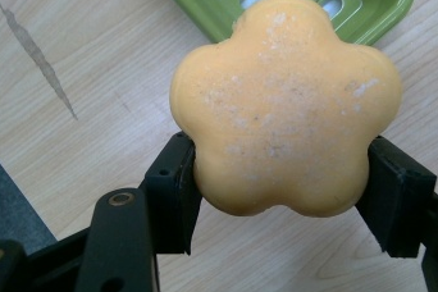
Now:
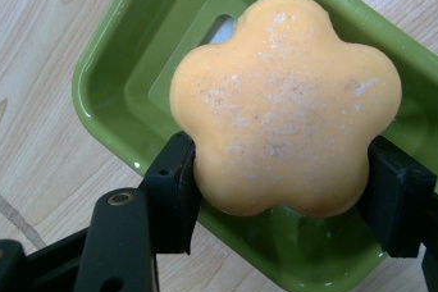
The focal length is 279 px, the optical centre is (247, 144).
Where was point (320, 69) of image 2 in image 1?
moved
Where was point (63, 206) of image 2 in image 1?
[83, 50]
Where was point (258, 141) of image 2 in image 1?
moved
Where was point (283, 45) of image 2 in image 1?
moved
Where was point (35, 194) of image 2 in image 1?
[60, 35]
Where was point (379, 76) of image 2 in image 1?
moved
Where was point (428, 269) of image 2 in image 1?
on the gripper
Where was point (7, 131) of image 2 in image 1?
out of view
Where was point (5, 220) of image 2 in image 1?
[27, 57]
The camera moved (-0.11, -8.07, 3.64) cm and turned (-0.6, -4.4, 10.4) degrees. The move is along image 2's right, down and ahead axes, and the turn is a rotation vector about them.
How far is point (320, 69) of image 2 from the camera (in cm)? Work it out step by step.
In image 1: it moved, so can't triangulate
Depth by eye ≈ 6.7 cm
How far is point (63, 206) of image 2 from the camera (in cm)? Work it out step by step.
In image 1: (83, 50)
Lens distortion: small
Without the rotation = (83, 50) rotated by (0.6, 4.4, -10.4) degrees = (96, 79)
Parallax in y = 79 - 206 = -127 px
Pixels from centre = 79 - 144 = -65 px
Depth = (focal length × move down - pixels from centre × move ahead) / parallax = (279 × (-8.07) - (-65) × 3.64) / (-127) = (-2251.53 - (-236.6)) / (-127) = -2014.93 / (-127) = 15.9 cm
